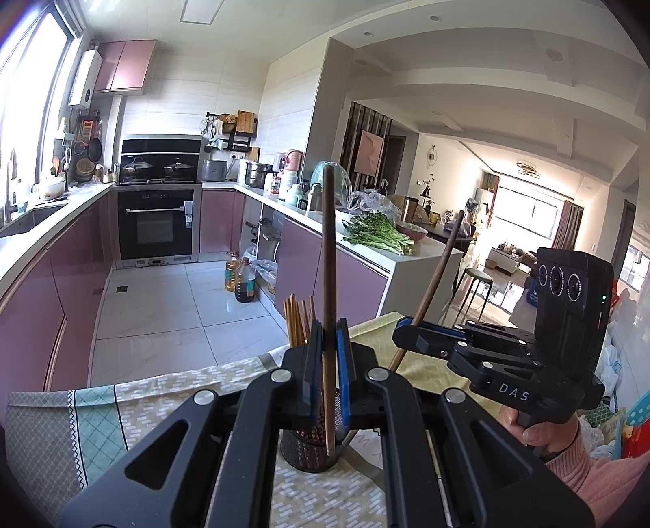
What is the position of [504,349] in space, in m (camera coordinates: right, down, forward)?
(0.137, 0.067, 0.149)

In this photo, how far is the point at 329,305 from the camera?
118mm

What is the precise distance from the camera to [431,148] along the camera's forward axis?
13.900 feet

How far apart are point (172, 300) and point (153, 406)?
5.254 feet

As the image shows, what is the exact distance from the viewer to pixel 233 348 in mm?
1331

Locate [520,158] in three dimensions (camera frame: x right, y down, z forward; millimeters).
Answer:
(3930, -2136, 3640)

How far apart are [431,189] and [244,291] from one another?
168.14 inches

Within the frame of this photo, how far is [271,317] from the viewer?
169.1 cm

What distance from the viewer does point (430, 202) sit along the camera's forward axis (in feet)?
14.891

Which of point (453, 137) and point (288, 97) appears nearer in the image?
point (288, 97)

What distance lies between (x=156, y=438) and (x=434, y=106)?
383.8 centimetres

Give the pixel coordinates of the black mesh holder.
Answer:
(303, 451)

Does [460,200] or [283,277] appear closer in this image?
[283,277]

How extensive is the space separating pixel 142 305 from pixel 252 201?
1169 mm

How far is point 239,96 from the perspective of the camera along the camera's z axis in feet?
7.152

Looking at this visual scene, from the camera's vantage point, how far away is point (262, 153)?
2341 millimetres

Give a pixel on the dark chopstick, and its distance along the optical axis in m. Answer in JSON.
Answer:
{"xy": [328, 260], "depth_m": 0.116}

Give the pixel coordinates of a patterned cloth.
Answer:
(102, 427)

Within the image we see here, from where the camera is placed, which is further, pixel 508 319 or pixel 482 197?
pixel 482 197

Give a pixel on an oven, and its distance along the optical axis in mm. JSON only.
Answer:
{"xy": [154, 221], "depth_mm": 1790}

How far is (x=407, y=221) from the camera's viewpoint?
49.11 inches
